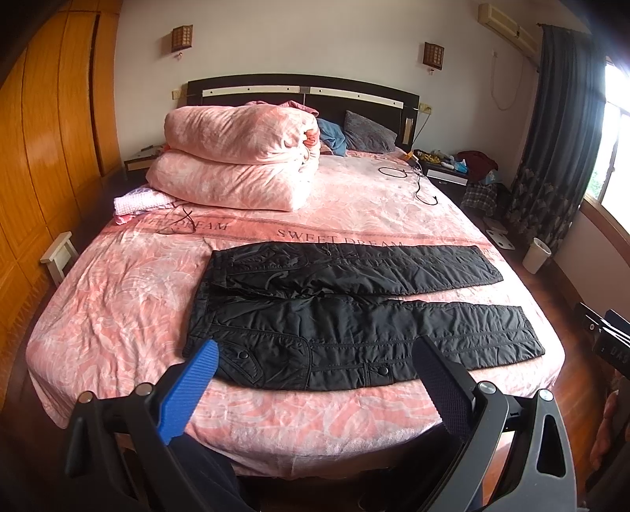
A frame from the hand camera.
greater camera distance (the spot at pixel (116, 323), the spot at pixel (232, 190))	The spot at pixel (232, 190)
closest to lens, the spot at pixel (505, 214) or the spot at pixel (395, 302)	The spot at pixel (395, 302)
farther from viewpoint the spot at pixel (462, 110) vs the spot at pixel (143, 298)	The spot at pixel (462, 110)
